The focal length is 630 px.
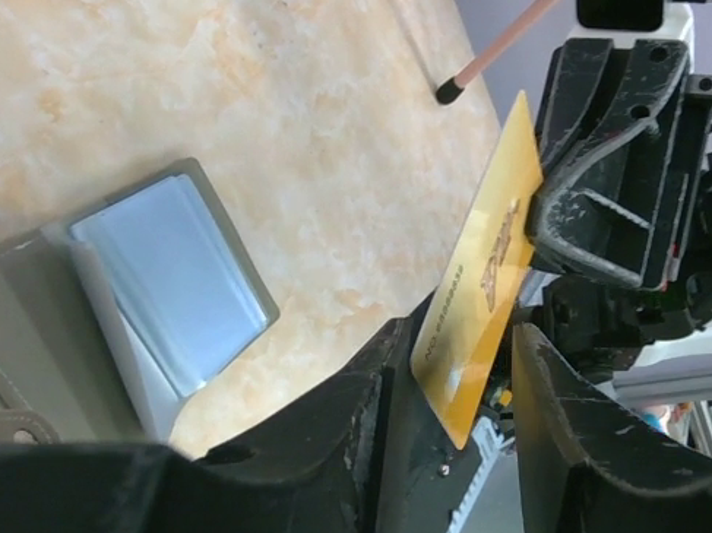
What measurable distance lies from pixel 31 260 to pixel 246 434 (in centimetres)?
21.1

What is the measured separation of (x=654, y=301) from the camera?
1.184 ft

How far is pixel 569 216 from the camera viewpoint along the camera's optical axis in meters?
0.202

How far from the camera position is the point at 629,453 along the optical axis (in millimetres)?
69

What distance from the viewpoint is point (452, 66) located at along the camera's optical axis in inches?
26.12

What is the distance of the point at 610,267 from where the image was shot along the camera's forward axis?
0.219 m

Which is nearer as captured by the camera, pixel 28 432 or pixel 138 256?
pixel 28 432

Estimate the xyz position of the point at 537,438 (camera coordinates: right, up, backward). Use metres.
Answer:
(0.026, -0.025, -0.089)

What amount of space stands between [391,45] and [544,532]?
1.763ft

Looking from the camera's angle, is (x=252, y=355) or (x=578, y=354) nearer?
(x=252, y=355)

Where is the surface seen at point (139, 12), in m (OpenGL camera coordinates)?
(-0.115, 0.138, -0.360)

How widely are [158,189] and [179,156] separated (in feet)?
0.118

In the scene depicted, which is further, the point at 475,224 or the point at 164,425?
the point at 164,425

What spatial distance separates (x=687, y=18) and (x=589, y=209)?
0.120 meters

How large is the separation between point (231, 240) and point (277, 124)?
3.96 inches

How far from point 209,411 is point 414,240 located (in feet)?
0.807

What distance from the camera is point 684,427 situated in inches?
42.29

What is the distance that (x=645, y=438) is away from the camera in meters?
0.075

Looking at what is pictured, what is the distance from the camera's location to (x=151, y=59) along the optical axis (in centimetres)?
35.9

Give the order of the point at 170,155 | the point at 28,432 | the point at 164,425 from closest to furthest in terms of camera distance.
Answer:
the point at 28,432 < the point at 164,425 < the point at 170,155

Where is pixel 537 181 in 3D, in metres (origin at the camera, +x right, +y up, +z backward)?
(0.056, 0.026, -0.189)

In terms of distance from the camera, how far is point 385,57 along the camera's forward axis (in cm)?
55.4

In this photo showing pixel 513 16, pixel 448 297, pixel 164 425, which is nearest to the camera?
pixel 448 297
